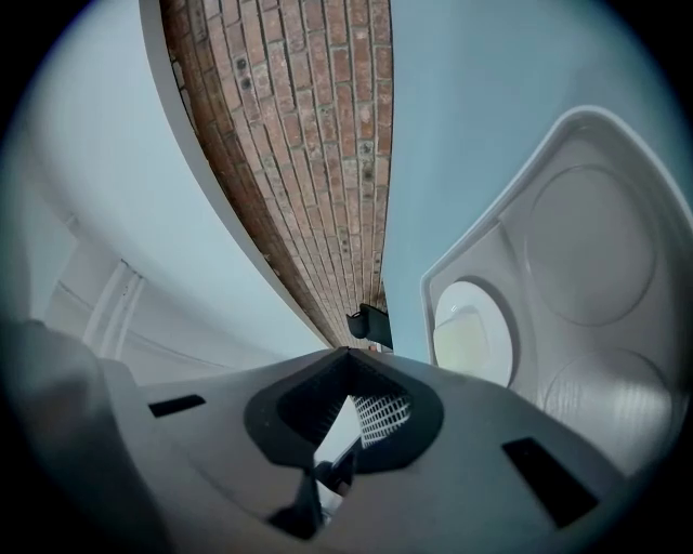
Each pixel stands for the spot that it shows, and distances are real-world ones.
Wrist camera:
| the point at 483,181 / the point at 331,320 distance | 1.88 m |
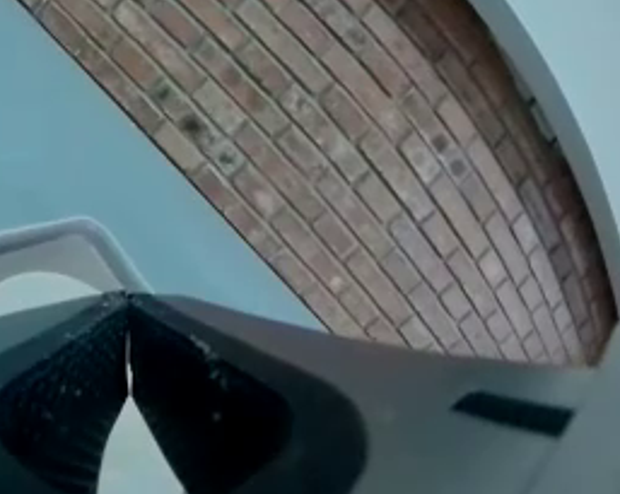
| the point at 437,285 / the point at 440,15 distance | 0.62 m |
